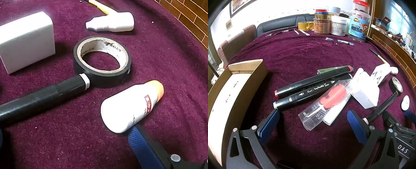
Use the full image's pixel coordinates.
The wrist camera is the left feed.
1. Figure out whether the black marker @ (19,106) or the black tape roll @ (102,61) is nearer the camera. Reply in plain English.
The black marker is nearer.
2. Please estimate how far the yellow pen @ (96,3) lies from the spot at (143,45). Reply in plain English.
They're about 114mm apart.
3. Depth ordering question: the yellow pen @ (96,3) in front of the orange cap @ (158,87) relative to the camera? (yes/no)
no
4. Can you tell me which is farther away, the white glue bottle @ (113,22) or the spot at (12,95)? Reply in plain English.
Looks like the white glue bottle @ (113,22).
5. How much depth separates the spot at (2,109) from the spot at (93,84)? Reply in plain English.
The spot at (93,84) is 42mm farther back.
